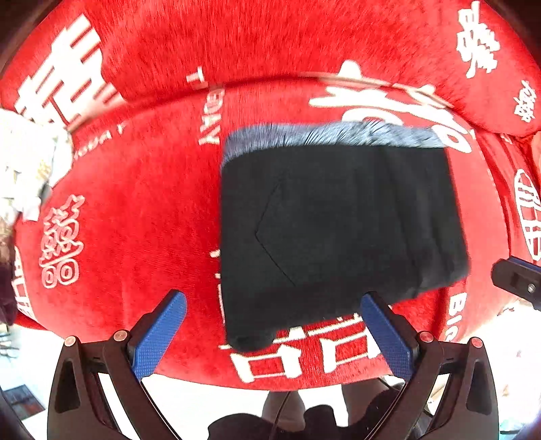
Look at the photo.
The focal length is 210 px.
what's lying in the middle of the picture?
a folded dark garment

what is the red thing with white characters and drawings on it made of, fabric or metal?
fabric

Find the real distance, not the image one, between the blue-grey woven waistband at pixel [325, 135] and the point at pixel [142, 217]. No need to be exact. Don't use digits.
twenty-nine centimetres

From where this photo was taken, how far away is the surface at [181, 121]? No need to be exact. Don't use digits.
thirty-three centimetres

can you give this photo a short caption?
gripper over folded dark clothing on red fabric

